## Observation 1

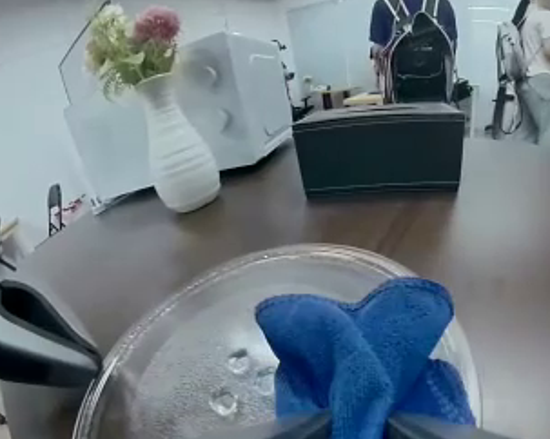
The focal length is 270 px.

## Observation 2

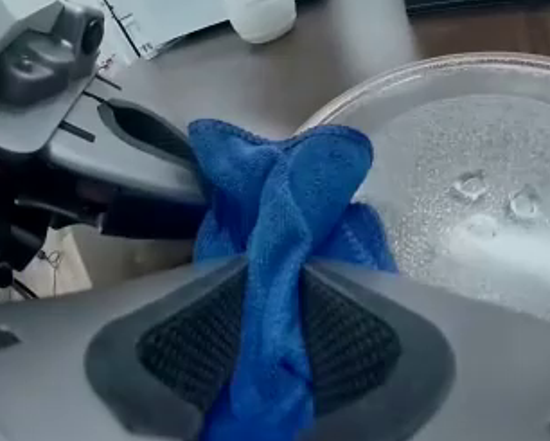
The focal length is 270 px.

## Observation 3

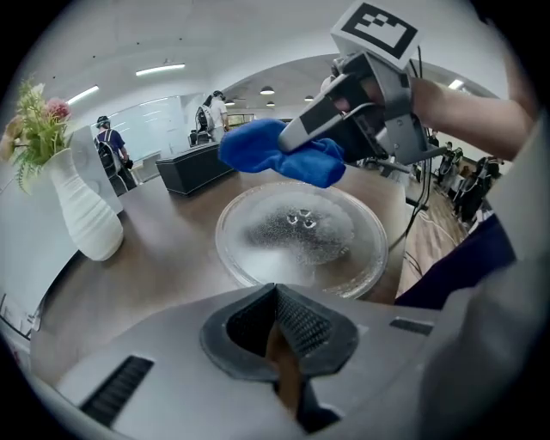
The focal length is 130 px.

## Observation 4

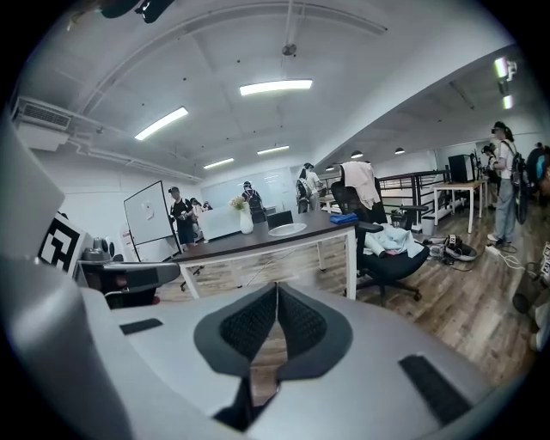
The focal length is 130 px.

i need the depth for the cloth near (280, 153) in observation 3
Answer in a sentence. I'd estimate 0.142 m.
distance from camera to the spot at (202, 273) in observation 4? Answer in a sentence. Its depth is about 2.258 m.
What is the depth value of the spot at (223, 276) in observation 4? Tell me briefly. Around 2.018 m.
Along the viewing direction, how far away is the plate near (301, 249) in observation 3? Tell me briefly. Approximately 0.157 m.
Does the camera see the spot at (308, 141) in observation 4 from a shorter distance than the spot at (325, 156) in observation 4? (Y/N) N.
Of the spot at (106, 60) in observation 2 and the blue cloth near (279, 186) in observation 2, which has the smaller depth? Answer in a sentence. It's the blue cloth near (279, 186) in observation 2.
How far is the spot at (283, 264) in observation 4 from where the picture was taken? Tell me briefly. Estimated at 2.014 m.
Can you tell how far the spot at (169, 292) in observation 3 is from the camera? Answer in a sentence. The depth is 0.116 m.
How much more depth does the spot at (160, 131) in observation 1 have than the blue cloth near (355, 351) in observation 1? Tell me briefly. by 0.325 m
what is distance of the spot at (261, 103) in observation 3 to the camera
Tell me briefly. Estimated at 3.786 m.
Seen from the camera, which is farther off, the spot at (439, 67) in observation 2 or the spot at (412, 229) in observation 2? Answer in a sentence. The spot at (439, 67) in observation 2 is deeper.
